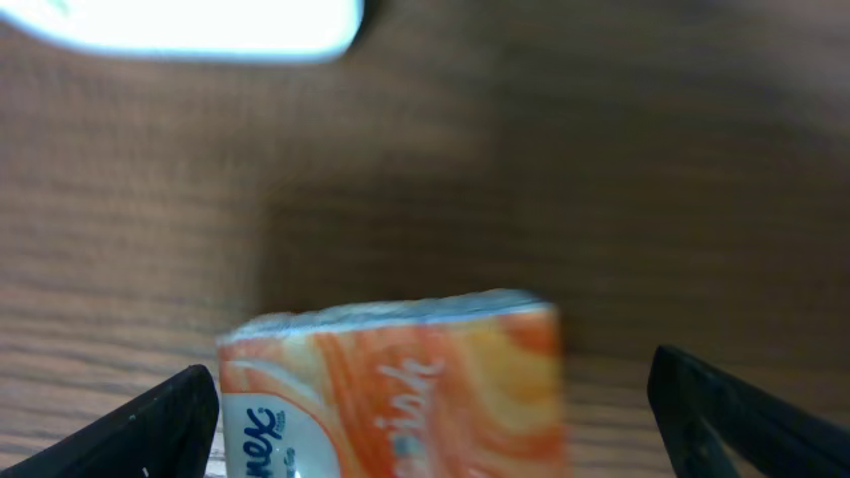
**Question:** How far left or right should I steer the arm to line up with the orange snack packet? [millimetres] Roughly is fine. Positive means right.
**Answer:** -8

